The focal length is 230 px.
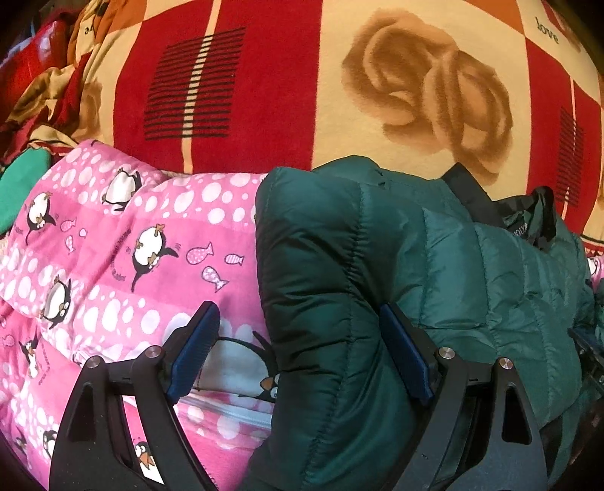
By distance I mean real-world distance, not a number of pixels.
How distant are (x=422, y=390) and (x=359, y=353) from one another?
0.032 meters

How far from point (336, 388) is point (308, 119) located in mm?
207

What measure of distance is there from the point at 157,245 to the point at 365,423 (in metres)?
0.178

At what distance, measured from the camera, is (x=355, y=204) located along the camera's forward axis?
11.2cm

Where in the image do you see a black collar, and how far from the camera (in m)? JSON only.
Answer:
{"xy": [475, 196], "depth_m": 0.164}

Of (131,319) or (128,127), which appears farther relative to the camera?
(128,127)

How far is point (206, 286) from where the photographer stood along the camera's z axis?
0.139 meters

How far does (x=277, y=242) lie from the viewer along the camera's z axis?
0.105 meters

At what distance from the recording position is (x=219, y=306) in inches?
5.10

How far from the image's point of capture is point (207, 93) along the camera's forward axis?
192 mm

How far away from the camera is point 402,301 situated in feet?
0.348

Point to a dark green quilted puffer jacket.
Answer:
(433, 279)

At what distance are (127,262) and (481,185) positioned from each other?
13.59 inches

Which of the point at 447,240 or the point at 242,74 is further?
the point at 242,74

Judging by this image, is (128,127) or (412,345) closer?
(412,345)

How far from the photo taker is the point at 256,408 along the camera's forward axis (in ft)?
0.321

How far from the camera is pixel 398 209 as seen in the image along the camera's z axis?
11.9cm

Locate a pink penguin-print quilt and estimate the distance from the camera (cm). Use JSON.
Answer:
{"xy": [113, 264], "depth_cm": 15.0}

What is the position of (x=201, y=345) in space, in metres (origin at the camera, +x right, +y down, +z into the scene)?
(-0.043, 0.043, 0.090)

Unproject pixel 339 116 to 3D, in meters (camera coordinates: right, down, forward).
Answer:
(0.037, -0.120, 0.187)
